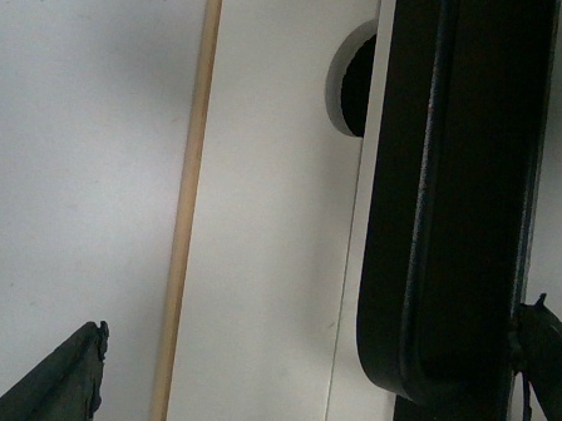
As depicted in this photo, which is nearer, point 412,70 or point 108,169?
point 412,70

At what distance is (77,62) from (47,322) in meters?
0.118

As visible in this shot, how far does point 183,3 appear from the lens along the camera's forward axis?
9.96 inches

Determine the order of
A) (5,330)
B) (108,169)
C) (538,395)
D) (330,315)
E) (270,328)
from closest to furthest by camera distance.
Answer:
(538,395)
(330,315)
(270,328)
(5,330)
(108,169)

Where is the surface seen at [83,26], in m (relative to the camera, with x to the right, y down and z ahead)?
(-0.090, -0.083, 0.220)

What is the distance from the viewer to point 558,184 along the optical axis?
0.112m

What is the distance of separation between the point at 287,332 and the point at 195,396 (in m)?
0.071

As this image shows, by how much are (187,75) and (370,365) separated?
7.53 inches

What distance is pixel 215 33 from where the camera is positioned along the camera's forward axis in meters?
0.249

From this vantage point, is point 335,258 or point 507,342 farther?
point 335,258

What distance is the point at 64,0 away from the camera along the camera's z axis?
21.4 centimetres

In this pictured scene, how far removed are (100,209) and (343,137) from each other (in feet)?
0.407

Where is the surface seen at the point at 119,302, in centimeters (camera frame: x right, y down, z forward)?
(-7.8, 4.5, 23.7)

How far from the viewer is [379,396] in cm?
14.1

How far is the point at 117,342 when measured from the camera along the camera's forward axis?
237mm

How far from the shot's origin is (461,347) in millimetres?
112

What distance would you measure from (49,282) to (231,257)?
8.3cm

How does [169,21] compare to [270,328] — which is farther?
[169,21]

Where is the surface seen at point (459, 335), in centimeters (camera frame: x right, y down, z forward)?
(3.9, 2.7, 11.2)

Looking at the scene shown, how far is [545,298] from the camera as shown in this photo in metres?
0.111

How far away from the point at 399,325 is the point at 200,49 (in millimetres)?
200

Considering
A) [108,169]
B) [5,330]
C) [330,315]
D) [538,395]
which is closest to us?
[538,395]

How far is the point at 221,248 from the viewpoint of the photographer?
21.8 centimetres
